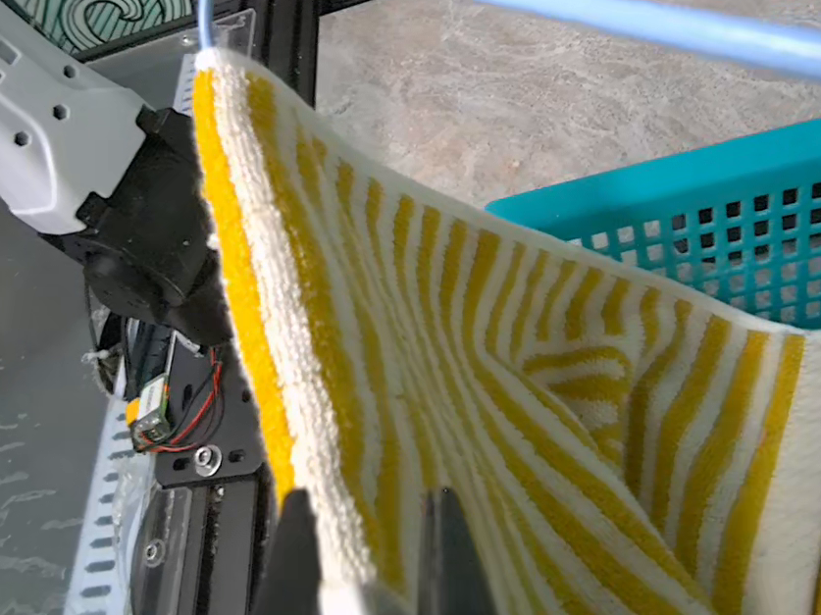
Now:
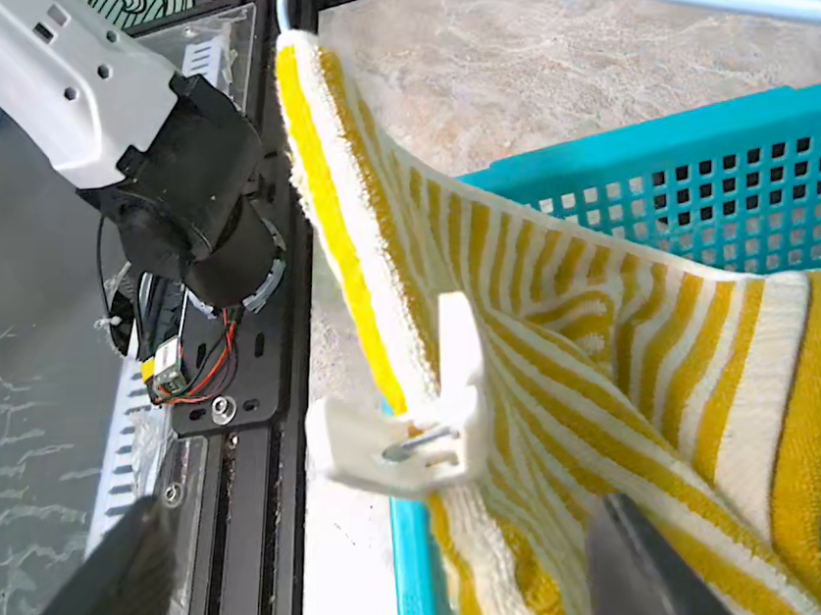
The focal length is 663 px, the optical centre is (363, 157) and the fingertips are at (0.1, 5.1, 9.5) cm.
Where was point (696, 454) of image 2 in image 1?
[718, 580]
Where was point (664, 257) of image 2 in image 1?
[688, 293]
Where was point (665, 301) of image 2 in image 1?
[686, 350]
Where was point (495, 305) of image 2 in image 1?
[491, 352]
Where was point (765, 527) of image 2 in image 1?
out of view
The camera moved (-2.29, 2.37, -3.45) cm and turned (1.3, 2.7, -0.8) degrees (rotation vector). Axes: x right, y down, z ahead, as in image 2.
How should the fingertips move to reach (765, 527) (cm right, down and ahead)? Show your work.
In image 1: out of view, so can't triangulate
Estimated depth ≈ 20.6 cm
Right of the camera ≈ 12.5 cm
Down from the camera ≈ 10.8 cm
Offset = (right, down, depth) - fingertips = (12.5, 10.8, 20.6) - (0.1, 5.1, 9.5) = (12.4, 5.7, 11.1) cm
Would the fingertips close on that exact spot? no
